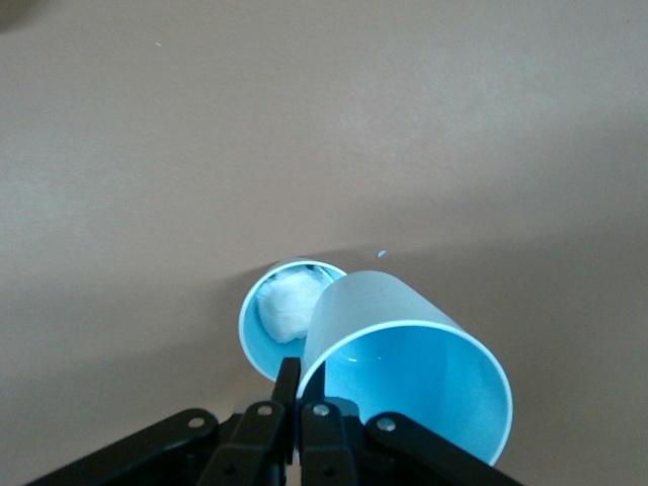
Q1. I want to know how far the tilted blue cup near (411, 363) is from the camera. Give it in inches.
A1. 8.0 inches

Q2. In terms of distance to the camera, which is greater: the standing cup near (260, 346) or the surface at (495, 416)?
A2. the standing cup near (260, 346)

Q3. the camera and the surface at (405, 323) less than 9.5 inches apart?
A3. yep

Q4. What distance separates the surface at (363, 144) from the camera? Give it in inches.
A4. 11.9 inches

